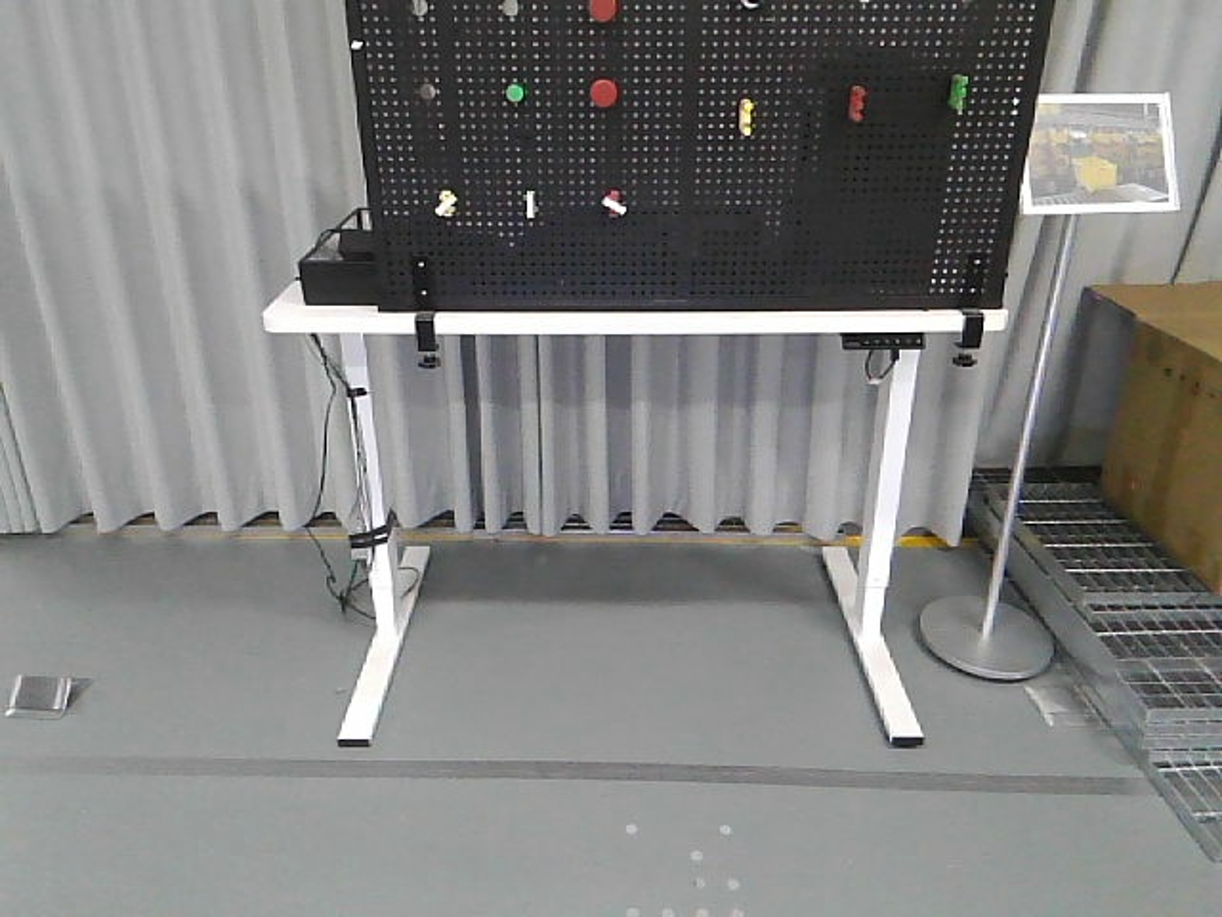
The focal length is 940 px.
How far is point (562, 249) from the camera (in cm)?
144.1
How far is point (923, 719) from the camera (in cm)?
187.4
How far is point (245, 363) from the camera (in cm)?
238.0
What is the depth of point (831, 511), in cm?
234.8
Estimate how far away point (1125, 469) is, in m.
2.097
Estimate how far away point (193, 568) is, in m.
2.408
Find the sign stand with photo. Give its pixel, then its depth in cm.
(1089, 151), 164.4 cm
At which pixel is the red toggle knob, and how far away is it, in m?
(858, 94), 1.348 m
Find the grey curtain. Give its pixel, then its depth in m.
(167, 167), 2.098 m
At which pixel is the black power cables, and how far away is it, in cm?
(365, 522), 190.9 cm
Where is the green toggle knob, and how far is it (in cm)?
(959, 83), 133.9 cm
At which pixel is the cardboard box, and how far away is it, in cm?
(1152, 350), 200.7 cm
